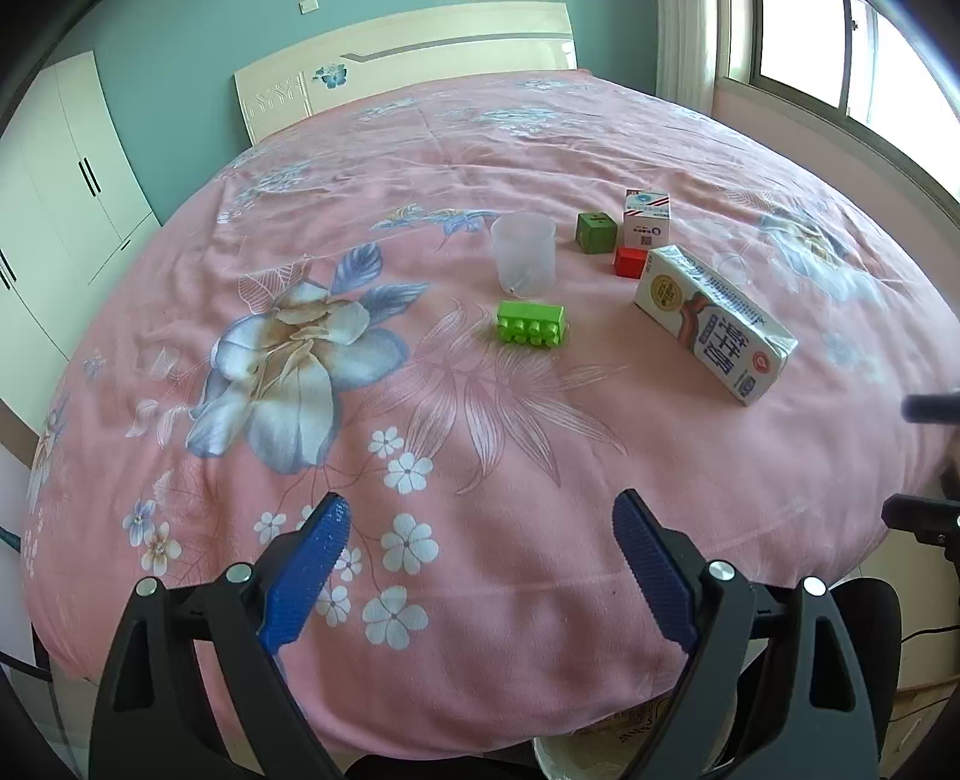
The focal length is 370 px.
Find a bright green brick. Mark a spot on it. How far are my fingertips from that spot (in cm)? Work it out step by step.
Where the fingertips would meet: at (483, 494), depth ~ 13.1 cm
Bright green brick: at (531, 324), depth ~ 23.4 cm
Forward = object depth - fingertip depth = 23.4 - 13.1 = 10.3 cm
Right of the fingertips ~ 3.1 cm
Down from the fingertips ~ -8.3 cm
Total distance = sqrt(forward**2 + right**2 + down**2) = sqrt(10.3**2 + 3.1**2 + (-8.3)**2) = 13.6 cm
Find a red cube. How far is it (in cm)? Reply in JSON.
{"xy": [632, 261], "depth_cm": 27.5}
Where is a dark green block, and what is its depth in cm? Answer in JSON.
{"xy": [596, 233], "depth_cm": 29.6}
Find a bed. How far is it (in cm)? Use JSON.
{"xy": [540, 120], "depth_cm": 62.9}
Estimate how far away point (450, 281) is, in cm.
29.8
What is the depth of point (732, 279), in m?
0.267
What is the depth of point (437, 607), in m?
0.151
